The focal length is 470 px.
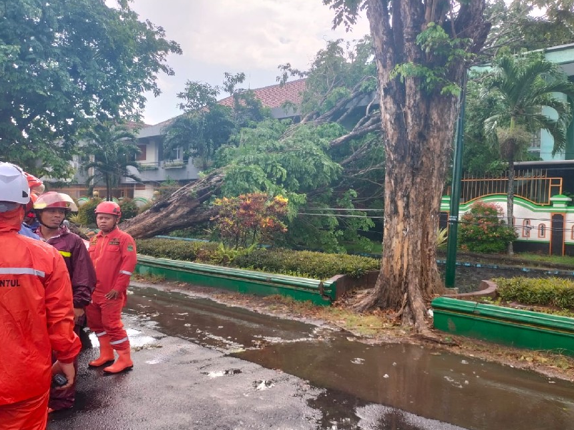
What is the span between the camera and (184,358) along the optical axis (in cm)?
530

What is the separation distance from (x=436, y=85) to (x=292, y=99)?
48.0 ft

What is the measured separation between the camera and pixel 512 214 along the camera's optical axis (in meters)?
13.0

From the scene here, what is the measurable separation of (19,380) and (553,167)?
16685mm

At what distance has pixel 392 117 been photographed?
7574mm

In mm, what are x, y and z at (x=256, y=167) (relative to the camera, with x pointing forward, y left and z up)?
(10948, 713, 1111)

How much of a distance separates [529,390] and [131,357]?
416cm

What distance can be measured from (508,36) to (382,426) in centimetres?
1145

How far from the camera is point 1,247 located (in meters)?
2.27

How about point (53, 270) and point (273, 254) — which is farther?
point (273, 254)

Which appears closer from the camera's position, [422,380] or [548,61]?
[422,380]

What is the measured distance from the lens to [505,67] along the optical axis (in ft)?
40.3

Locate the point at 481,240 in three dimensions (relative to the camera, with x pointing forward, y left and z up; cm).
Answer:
(1337, -558, -73)

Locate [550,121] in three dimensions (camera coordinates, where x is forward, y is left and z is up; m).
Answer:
(12.63, -7.15, 2.55)

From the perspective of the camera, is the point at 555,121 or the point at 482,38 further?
the point at 555,121

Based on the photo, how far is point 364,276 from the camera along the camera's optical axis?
8.69 meters

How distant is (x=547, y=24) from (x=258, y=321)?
24.5 ft

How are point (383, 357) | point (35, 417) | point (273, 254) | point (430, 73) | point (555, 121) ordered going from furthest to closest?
point (555, 121)
point (273, 254)
point (430, 73)
point (383, 357)
point (35, 417)

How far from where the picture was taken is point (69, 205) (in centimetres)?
423

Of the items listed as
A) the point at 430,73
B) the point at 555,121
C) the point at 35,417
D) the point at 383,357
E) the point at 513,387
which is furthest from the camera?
the point at 555,121

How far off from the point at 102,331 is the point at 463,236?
442 inches

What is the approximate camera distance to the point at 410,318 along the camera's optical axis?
22.5 ft

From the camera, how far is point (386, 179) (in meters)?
7.78
